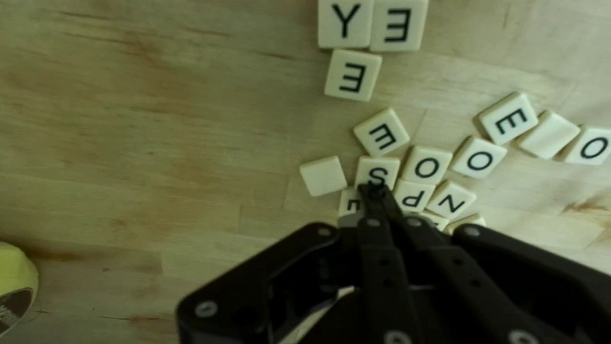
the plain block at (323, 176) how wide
1.9 cm
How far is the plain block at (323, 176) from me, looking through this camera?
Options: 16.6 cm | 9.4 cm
16.6 cm
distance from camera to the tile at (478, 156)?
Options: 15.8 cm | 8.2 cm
15.8 cm
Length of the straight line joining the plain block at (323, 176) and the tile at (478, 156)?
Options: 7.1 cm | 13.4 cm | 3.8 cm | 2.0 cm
7.1 cm
